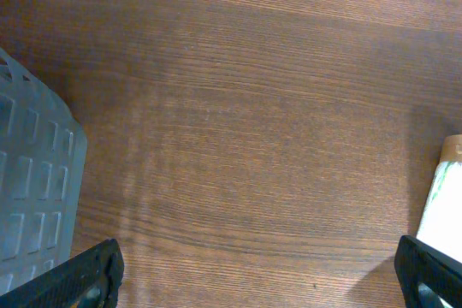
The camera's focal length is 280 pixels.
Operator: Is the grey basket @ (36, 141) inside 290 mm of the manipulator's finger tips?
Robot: Yes
